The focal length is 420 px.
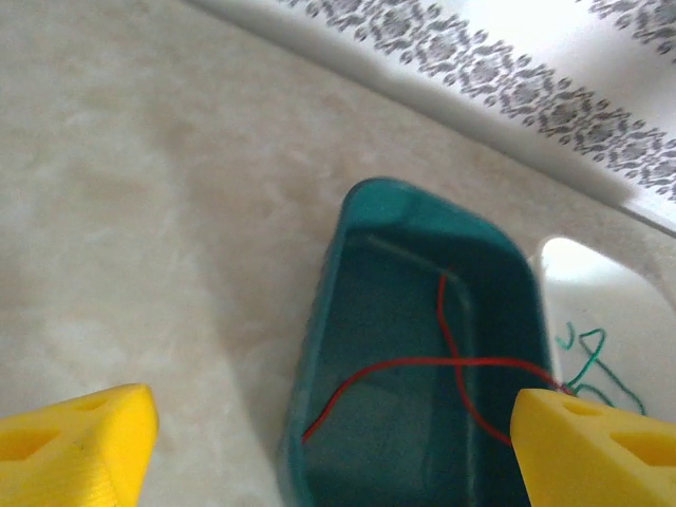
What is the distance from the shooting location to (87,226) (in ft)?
0.880

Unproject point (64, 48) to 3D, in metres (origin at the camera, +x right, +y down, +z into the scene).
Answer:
(-0.221, -0.173, 0.341)

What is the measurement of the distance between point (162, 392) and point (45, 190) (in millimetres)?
155

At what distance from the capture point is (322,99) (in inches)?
17.50

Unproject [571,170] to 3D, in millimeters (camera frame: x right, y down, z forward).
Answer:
(335, -120, 572)

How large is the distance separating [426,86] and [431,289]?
285mm

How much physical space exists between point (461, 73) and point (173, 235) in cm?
38.7

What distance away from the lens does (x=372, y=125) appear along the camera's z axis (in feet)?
1.493

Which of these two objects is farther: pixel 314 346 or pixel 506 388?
pixel 506 388

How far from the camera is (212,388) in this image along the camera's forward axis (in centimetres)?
24.6

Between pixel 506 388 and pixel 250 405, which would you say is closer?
pixel 250 405

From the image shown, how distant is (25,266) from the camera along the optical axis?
241 millimetres

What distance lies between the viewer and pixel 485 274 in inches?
13.66

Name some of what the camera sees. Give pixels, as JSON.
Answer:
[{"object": "teal tub", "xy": [317, 349]}]

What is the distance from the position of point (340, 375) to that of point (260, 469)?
0.077 m

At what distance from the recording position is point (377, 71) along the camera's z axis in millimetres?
498

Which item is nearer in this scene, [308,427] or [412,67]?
[308,427]

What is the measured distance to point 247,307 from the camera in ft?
0.929
